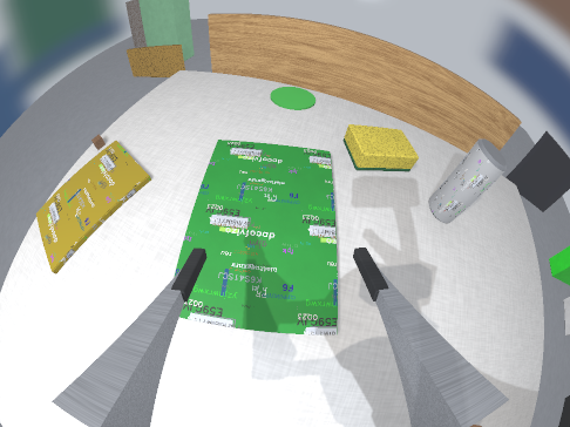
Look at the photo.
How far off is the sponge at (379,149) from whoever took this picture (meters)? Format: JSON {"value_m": 0.297}
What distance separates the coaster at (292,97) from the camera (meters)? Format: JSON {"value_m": 0.402}
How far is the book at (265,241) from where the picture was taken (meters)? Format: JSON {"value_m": 0.231}
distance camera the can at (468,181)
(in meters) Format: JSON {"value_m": 0.215}
